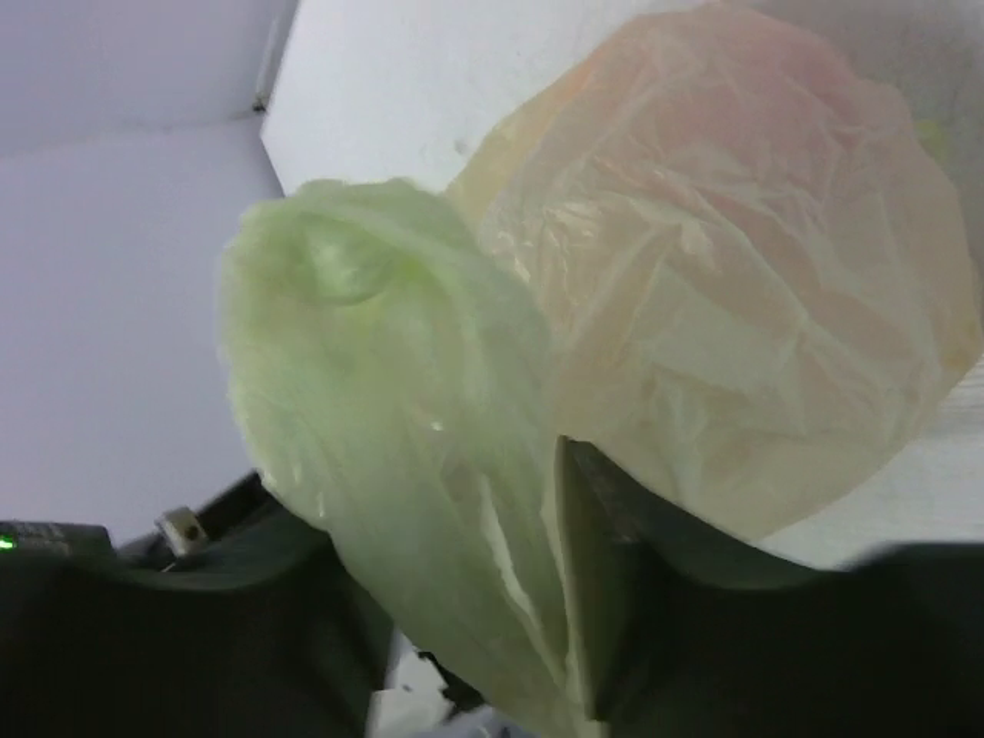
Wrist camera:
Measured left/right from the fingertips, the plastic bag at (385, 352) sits 1.5 cm to the left.
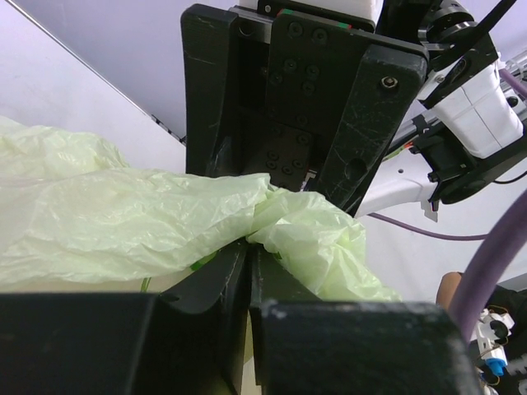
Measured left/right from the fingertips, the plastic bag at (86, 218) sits 6.0 cm to the left.
